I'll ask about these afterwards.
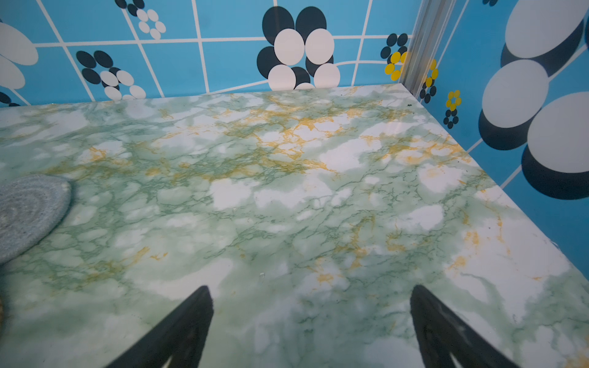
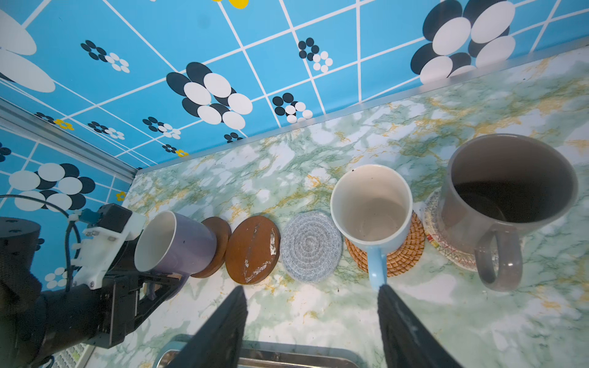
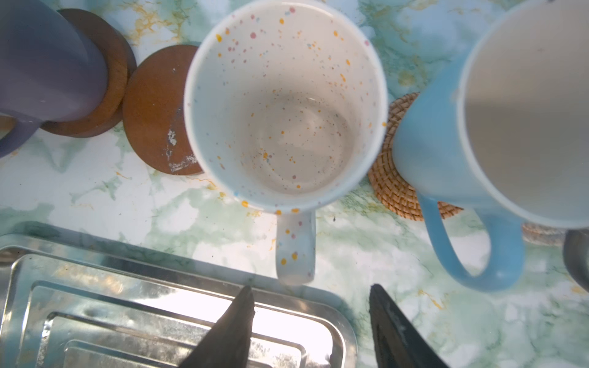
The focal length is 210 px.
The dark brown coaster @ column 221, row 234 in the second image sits 16 inches from the camera.
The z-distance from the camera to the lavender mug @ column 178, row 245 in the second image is 12 inches.
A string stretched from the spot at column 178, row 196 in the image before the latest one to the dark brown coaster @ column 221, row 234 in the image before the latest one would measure 9 inches.
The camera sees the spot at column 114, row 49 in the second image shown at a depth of 15 inches.
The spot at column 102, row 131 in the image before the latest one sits 22 inches from the camera.
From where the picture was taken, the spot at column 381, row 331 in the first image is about 6 inches away.
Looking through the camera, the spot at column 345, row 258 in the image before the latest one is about 12 inches away.
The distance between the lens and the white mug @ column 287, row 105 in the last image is 7 inches.
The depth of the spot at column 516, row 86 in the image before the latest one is 13 inches.
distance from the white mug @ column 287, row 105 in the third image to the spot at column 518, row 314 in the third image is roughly 10 inches
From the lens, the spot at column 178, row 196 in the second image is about 21 inches away.
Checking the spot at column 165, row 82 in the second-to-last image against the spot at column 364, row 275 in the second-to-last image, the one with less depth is the spot at column 364, row 275 in the second-to-last image.
